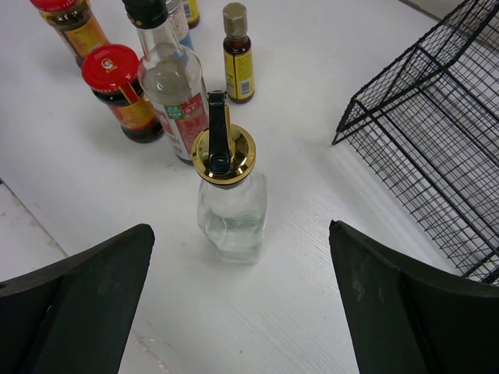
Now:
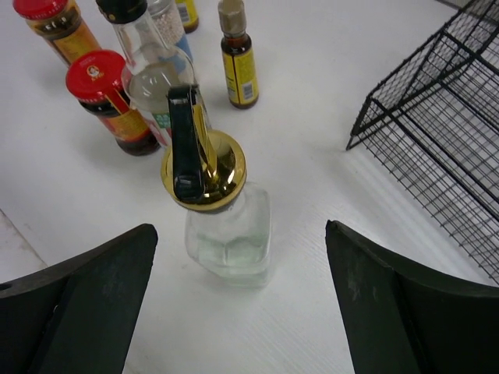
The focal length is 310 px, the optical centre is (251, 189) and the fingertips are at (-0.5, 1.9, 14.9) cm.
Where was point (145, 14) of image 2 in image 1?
[166, 21]
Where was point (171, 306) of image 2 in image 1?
[172, 280]
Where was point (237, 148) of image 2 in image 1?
[250, 139]
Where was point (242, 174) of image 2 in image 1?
[253, 159]
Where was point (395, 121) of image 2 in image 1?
[375, 121]
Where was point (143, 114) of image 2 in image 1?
[154, 106]
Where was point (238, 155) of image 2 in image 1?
[250, 144]
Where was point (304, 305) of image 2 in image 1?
[290, 280]
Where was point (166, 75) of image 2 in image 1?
[177, 72]
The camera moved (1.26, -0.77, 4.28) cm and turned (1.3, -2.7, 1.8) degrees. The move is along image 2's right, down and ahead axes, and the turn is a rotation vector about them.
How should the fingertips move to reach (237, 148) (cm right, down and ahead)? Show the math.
Same point in image 1: (250, 139)
Lens distortion: small
Without the rotation = (250, 139) rotated by (-1.3, 2.7, -1.8) degrees = (263, 146)
Disparity in x = 263 - 237 = 26 px
Pixels from centre = 263 - 251 = 12 px
Depth = (focal length · move right - pixels from centre · move ahead) / disparity = (310 · 1.26 - 12 · 4.28) / 26 = (390.6 - 51.36) / 26 = 339.24 / 26 = 13.0 cm
Right of the camera = (x - centre x) · depth / focal length = (237 - 251) · 13.0 / 310 = -0.6 cm
Down from the camera = (y - centre y) · depth / focal length = (148 - 189) · 13.0 / 310 = -1.7 cm
Offset = (right, down, depth) - fingertips = (-0.6, -1.7, 13.0) - (-0.5, 1.9, 14.9) = (-0.1, -3.6, -1.9) cm
Would the fingertips close on that exact spot? no
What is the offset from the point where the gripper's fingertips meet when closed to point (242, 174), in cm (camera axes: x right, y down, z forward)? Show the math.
Same point in image 1: (253, 159)
Lens distortion: small
Without the rotation = (253, 159) rotated by (-1.3, 2.7, -1.8) degrees = (267, 166)
Disparity in x = 267 - 242 = 25 px
Pixels from centre = 267 - 251 = 16 px
Depth = (focal length · move right - pixels from centre · move ahead) / disparity = (310 · 1.26 - 16 · 4.28) / 25 = (390.6 - 68.48) / 25 = 322.12 / 25 = 12.9 cm
Right of the camera = (x - centre x) · depth / focal length = (242 - 251) · 12.9 / 310 = -0.4 cm
Down from the camera = (y - centre y) · depth / focal length = (174 - 189) · 12.9 / 310 = -0.6 cm
Offset = (right, down, depth) - fingertips = (-0.4, -0.6, 12.9) - (-0.5, 1.9, 14.9) = (0.1, -2.5, -2.0) cm
Would the fingertips close on that exact spot? no
